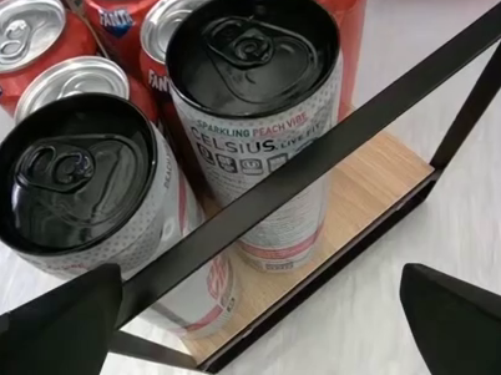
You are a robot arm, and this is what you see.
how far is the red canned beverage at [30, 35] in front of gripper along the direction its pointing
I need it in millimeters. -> ~123mm.
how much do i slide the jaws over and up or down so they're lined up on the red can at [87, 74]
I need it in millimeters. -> Left 70mm / up 51mm.
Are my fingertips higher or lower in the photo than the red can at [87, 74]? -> Lower.
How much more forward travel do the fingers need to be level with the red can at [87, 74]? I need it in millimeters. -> ~93mm.
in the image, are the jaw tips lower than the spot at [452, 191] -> Yes.
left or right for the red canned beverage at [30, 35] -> Left.
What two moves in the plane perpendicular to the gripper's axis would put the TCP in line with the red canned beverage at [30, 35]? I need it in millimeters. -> Left 106mm / up 69mm.
